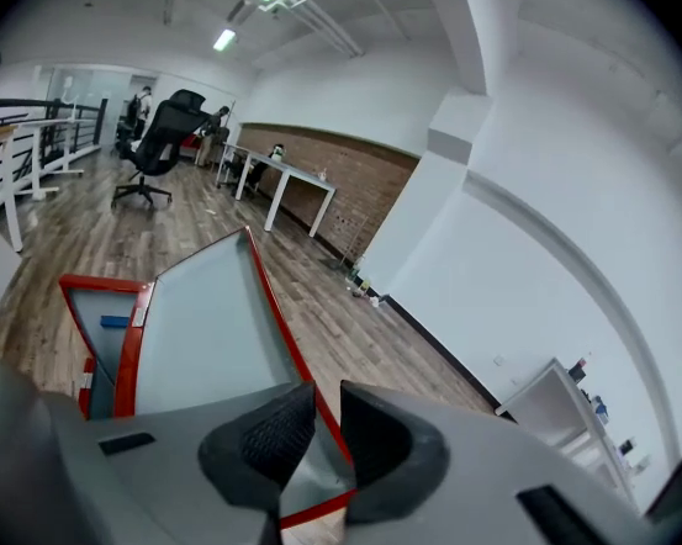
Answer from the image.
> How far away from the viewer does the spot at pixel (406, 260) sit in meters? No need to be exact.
1.7
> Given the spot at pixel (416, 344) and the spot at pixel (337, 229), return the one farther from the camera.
spot at pixel (337, 229)
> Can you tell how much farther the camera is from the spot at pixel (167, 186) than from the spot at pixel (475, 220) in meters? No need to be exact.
0.4
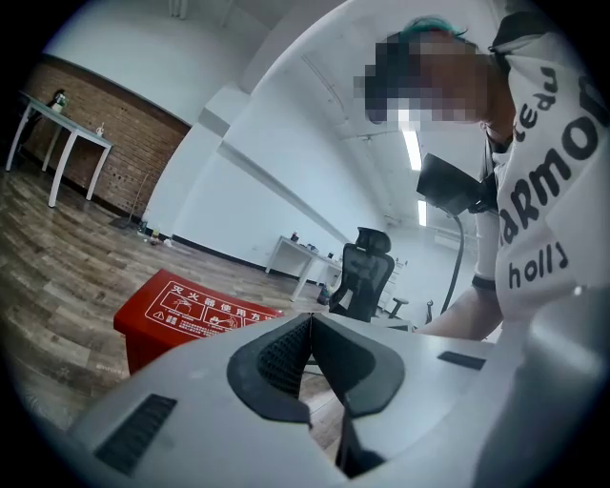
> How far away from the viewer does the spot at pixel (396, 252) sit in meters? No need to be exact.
4.8
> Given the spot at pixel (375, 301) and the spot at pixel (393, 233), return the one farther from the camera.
spot at pixel (393, 233)
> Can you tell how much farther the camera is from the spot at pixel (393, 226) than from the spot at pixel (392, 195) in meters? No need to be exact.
1.4
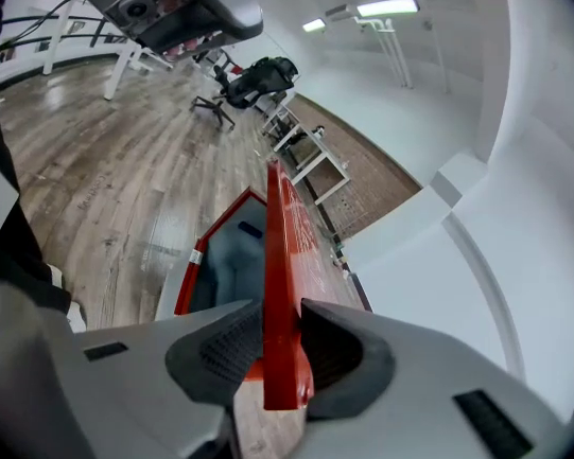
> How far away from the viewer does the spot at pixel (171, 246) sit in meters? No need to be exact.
0.6
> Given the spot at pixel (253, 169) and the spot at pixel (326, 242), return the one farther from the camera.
spot at pixel (326, 242)
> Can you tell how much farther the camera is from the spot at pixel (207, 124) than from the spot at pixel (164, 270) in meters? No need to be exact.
0.9
